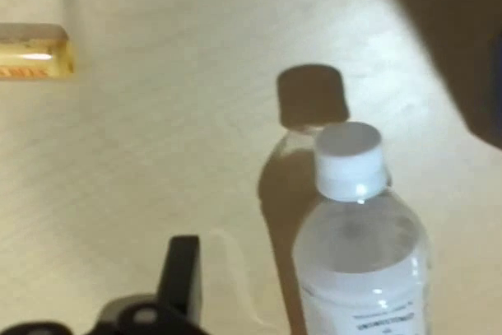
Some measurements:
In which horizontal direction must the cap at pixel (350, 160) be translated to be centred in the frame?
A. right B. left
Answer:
B
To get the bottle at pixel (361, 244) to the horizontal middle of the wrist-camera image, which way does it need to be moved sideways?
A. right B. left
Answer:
B
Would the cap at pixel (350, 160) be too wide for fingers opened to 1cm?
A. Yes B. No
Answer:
A
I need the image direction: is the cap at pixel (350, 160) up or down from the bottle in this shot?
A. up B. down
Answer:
A
